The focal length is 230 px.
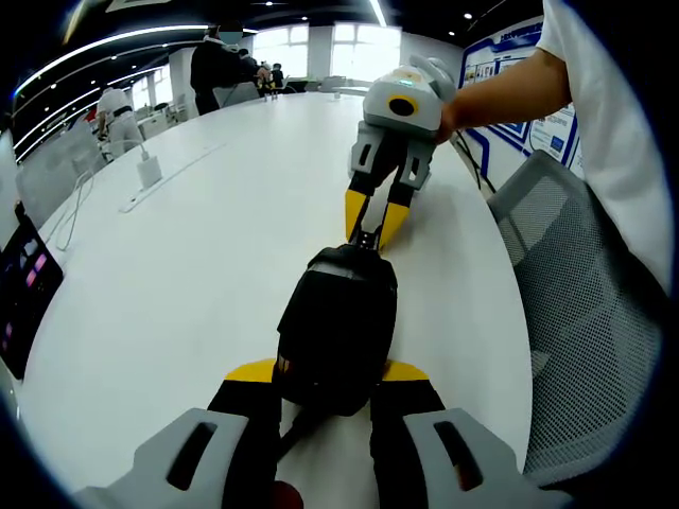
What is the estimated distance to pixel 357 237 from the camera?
8.74 inches

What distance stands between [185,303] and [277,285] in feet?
0.292

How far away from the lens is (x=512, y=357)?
147 mm

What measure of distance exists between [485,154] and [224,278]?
11.074ft

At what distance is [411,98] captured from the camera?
144 millimetres

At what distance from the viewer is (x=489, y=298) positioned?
19.3 cm

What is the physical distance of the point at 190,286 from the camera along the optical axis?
179 mm

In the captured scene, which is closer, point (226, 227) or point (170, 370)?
point (170, 370)

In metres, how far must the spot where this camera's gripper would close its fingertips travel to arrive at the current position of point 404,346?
0.067

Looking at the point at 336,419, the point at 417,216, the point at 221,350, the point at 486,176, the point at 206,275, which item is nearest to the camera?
the point at 336,419

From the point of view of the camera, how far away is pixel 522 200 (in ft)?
0.904

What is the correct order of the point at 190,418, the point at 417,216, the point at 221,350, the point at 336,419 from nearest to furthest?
the point at 190,418 < the point at 336,419 < the point at 221,350 < the point at 417,216

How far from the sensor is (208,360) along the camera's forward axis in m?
0.137

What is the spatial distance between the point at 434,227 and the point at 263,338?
233 millimetres

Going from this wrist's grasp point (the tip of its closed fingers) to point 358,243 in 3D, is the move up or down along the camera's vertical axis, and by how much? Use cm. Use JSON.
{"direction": "up", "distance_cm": 7.3}

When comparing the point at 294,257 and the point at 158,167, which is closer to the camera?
the point at 294,257

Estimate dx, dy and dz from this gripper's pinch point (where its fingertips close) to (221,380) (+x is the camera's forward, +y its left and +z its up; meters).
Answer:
(0.013, 0.084, -0.028)

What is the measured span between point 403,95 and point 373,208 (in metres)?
0.154

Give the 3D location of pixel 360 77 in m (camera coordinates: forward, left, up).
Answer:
(3.991, -0.611, 4.234)

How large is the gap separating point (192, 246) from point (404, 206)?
0.758ft

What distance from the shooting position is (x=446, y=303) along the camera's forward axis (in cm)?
18.7

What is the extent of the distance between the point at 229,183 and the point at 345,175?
0.184 m

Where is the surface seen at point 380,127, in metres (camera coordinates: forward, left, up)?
(0.196, -0.047, 0.132)

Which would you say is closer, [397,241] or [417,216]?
[397,241]

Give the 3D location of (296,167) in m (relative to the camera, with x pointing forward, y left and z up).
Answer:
(0.356, 0.064, 0.155)

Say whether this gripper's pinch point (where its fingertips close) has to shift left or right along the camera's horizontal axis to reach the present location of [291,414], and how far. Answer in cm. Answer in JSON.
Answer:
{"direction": "left", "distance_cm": 3.1}

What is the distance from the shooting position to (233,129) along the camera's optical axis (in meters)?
0.558
